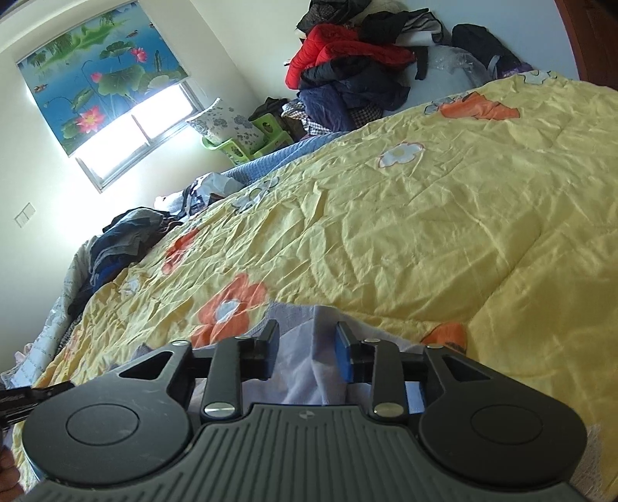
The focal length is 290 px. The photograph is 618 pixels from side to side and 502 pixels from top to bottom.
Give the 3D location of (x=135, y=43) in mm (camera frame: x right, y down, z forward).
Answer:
(-1451, -1847, 1615)

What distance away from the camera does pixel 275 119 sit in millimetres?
2097

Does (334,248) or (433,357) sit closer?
(433,357)

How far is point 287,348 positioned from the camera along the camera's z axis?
183 mm

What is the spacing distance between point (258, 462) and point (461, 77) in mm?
1477

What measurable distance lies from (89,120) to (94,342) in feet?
6.71

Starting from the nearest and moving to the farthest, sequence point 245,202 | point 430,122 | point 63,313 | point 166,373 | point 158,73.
point 166,373 < point 430,122 < point 245,202 < point 63,313 < point 158,73

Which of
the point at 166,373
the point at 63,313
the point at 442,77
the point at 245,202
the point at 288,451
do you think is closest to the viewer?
the point at 288,451

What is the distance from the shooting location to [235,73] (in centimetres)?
231.0

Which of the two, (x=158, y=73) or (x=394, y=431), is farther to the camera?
(x=158, y=73)

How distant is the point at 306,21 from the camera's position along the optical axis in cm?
117.7

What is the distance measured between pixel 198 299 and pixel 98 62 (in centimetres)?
250.9

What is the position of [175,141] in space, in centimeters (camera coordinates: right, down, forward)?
(-106.1, -95.8, 205.4)

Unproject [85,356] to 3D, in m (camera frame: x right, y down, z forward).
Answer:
(-0.433, 0.193, 0.421)

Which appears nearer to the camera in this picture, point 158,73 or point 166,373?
point 166,373

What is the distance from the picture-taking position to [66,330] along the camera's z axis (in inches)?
30.88

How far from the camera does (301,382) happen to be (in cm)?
15.1

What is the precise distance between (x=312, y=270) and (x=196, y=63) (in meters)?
2.71

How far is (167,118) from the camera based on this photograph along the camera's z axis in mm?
2006

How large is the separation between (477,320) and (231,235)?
0.38 metres

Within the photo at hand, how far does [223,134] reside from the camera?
6.267 ft

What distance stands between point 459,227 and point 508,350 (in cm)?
10.8

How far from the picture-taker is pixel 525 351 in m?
0.11
